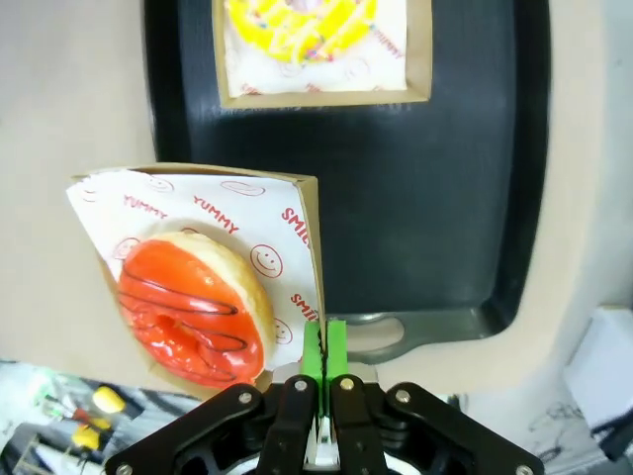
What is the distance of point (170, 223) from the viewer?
145 mm

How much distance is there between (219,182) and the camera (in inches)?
5.16

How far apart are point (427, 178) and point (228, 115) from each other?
0.155 m

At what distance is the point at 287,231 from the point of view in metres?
0.138

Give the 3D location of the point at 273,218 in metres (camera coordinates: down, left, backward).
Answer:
(-0.010, 0.017, -0.135)

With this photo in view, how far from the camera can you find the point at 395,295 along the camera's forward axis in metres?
0.307

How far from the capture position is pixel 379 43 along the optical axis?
21.1 cm

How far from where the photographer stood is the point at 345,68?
0.703 ft

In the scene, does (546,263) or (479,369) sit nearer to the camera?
(546,263)

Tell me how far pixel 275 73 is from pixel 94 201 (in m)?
0.137

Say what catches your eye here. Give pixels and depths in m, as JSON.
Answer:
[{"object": "cardboard box", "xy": [309, 257], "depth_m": 0.147}]

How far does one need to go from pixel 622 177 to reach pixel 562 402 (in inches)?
53.11

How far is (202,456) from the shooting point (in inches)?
3.13

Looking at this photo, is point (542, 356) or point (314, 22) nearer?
point (314, 22)

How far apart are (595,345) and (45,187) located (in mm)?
1947

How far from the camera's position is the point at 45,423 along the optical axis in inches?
24.00

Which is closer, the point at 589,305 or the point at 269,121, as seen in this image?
the point at 269,121

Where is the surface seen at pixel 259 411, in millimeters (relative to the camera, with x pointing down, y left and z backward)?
(47, 16, -93)
